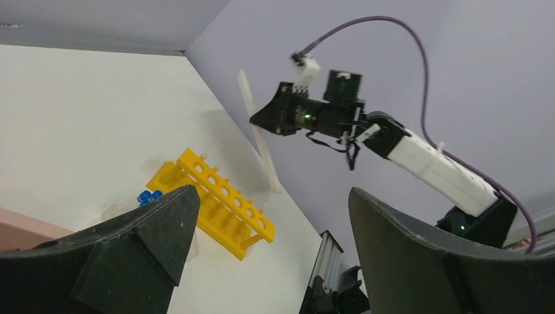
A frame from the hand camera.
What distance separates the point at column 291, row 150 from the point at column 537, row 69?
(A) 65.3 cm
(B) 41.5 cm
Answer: (A) 65.3 cm
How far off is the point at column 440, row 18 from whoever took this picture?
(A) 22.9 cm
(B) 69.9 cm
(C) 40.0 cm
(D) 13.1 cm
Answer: (B) 69.9 cm
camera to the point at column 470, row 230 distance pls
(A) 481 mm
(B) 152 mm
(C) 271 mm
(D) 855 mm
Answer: (A) 481 mm
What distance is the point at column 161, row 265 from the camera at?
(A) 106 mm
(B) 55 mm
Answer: (A) 106 mm
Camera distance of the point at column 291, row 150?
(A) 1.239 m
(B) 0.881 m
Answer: (B) 0.881 m
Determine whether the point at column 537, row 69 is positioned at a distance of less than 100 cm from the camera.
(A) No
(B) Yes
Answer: (B) Yes
